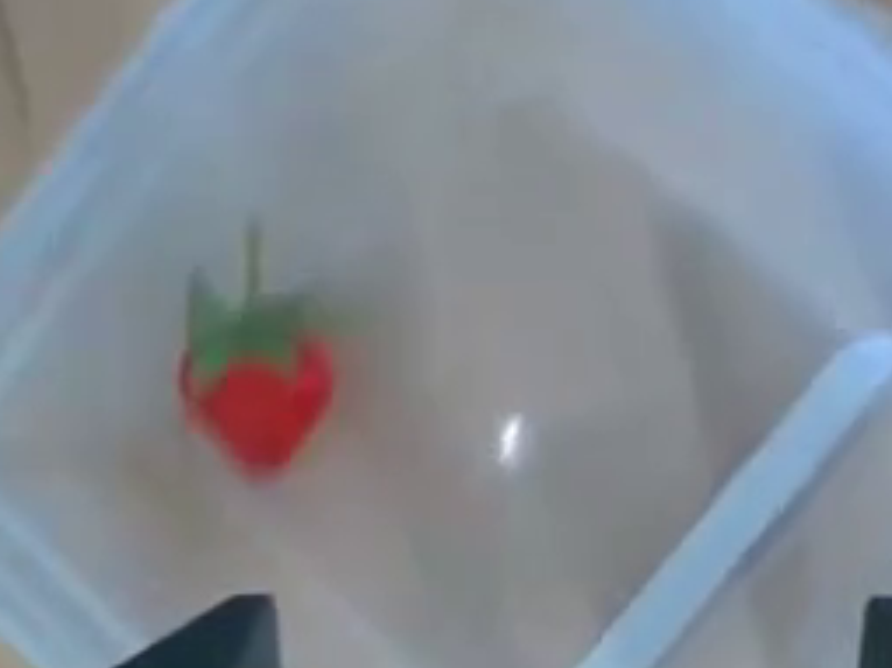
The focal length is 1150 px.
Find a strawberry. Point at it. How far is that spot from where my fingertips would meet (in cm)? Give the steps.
Where the fingertips would meet: at (606, 643), depth: about 10.9 cm
Strawberry: at (257, 379), depth: about 25.3 cm
Forward = object depth - fingertip depth = 25.3 - 10.9 = 14.4 cm
Right of the fingertips: about -6.3 cm
Down from the fingertips: about -3.4 cm
Distance = sqrt(forward^2 + right^2 + down^2) = sqrt(14.4^2 + (-6.3)^2 + (-3.4)^2) = 16.1 cm
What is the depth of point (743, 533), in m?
0.25
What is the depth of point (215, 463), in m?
0.26
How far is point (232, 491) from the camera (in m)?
0.26
